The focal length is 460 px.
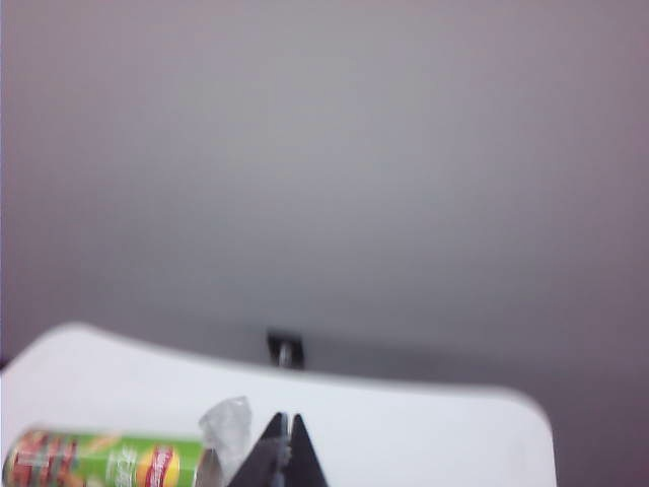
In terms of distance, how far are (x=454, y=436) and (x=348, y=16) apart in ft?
1.868

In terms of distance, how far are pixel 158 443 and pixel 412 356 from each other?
64.3 cm

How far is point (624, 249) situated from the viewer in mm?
721

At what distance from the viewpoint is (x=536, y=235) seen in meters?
0.755

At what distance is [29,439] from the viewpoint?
1.529 feet

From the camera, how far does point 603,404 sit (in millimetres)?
896

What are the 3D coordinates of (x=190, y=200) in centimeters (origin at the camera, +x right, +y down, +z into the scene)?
(-29.1, -8.6, 95.8)

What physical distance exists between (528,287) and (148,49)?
2.558 feet

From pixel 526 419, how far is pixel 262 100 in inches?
24.04

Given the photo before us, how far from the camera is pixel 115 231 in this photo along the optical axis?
1.088m

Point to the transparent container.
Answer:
(228, 427)

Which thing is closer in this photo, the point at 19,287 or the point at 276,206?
the point at 276,206

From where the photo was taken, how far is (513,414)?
51.4 centimetres

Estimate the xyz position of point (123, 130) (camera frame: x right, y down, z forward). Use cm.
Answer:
(-40.9, -22.1, 91.5)

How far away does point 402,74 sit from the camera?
2.252ft

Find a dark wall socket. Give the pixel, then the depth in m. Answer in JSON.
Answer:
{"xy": [285, 350], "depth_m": 1.104}

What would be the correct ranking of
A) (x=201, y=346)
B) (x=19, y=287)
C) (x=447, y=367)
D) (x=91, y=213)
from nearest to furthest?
1. (x=447, y=367)
2. (x=91, y=213)
3. (x=201, y=346)
4. (x=19, y=287)

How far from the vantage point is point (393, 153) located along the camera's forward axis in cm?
75.8

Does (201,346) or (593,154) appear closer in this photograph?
(593,154)
